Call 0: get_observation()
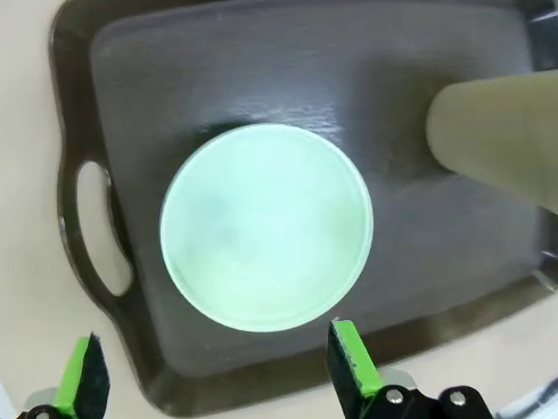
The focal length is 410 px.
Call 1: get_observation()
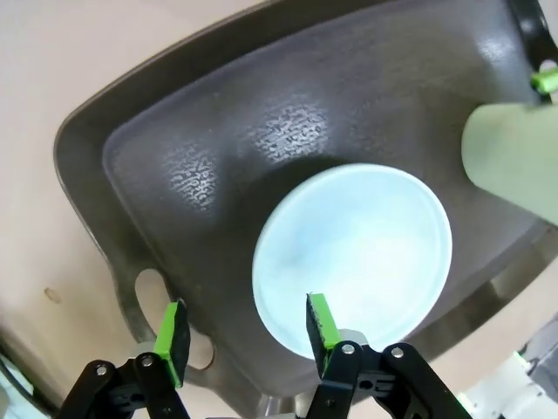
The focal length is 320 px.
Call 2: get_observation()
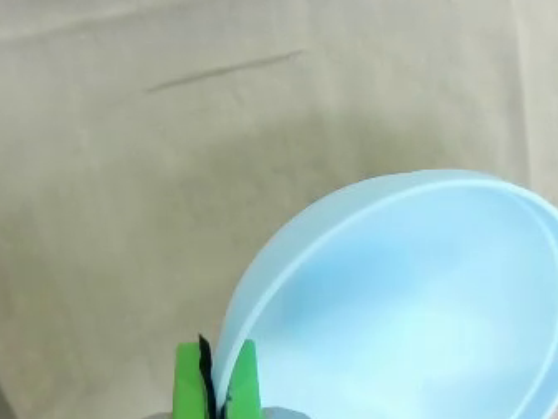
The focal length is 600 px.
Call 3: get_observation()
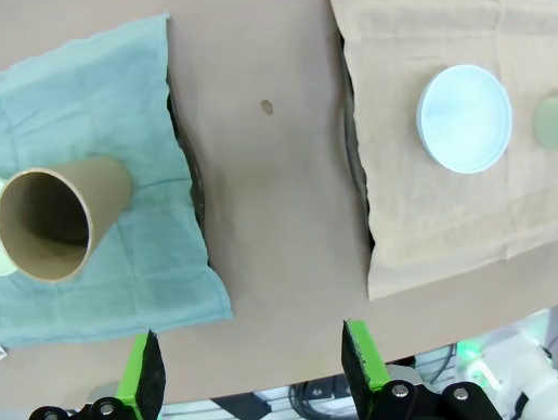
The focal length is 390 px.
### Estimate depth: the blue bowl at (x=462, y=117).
~0.372 meters

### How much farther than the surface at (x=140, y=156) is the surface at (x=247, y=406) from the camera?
~0.261 meters

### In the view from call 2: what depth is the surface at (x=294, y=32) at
~0.176 meters

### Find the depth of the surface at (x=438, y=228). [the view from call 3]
~0.439 meters

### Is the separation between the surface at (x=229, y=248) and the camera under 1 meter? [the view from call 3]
yes

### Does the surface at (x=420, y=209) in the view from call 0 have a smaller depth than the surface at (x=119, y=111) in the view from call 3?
yes

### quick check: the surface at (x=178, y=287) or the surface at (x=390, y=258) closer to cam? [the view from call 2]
the surface at (x=390, y=258)

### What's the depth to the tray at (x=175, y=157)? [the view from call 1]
~0.181 meters

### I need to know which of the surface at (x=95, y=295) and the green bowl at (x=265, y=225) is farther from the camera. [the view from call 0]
the green bowl at (x=265, y=225)

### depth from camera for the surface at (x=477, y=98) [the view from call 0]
~0.226 meters

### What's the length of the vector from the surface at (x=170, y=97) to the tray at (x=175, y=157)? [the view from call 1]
~0.036 meters

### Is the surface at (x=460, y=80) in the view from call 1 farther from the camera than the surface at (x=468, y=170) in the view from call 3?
no

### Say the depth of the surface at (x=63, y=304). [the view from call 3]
~0.426 meters

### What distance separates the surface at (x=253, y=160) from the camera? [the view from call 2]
~0.185 meters

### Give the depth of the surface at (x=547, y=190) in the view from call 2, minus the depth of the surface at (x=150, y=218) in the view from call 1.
0.033 meters

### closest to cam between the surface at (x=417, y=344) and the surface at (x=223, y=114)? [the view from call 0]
the surface at (x=223, y=114)

